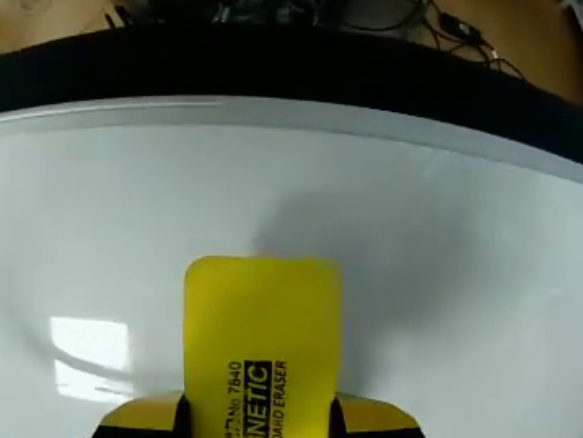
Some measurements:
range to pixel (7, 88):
15.9 cm.
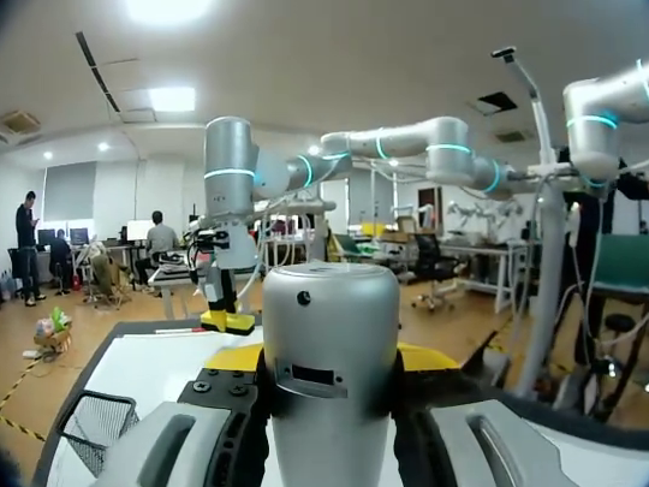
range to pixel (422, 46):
163.8 cm.
